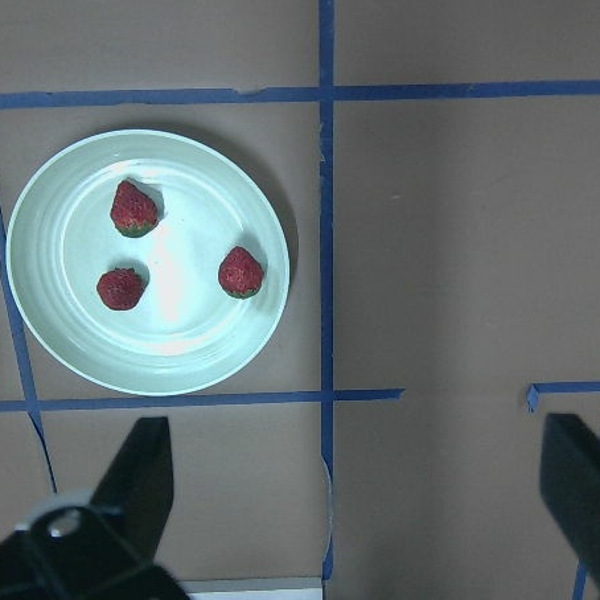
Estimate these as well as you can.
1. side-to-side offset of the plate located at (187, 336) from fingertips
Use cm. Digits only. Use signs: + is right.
-11.2
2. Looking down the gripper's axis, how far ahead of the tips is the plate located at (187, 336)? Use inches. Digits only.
11.9
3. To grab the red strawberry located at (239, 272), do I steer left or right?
left
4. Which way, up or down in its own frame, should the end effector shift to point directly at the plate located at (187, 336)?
down
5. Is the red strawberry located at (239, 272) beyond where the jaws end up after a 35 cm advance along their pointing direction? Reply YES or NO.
NO.
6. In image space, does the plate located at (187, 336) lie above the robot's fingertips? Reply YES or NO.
YES.
